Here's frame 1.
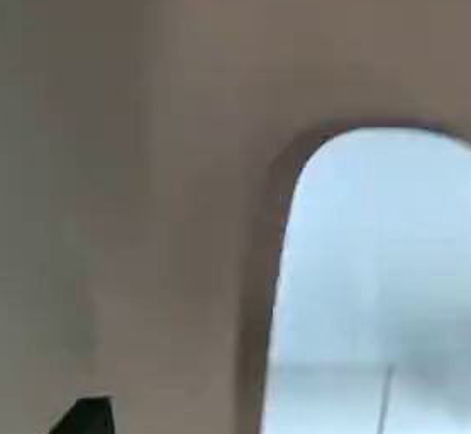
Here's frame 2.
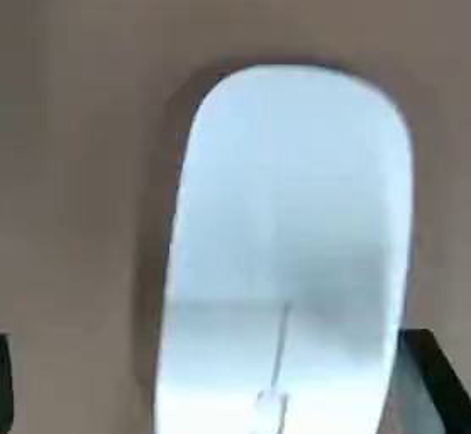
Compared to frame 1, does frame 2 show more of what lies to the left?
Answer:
No
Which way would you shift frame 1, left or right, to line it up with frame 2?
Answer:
Left
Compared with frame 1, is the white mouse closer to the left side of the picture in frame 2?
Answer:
Yes
